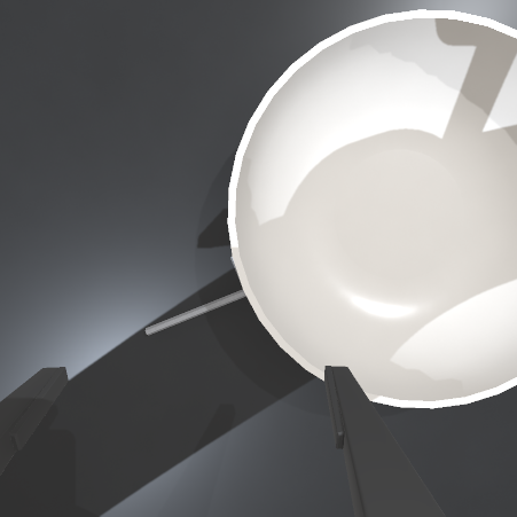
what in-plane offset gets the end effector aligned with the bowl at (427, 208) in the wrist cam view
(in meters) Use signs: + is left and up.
[-0.099, 0.026]
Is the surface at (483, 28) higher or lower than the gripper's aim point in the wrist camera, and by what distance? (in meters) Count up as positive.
0.104
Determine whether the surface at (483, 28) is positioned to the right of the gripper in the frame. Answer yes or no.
Yes.
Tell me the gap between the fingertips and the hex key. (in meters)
0.080
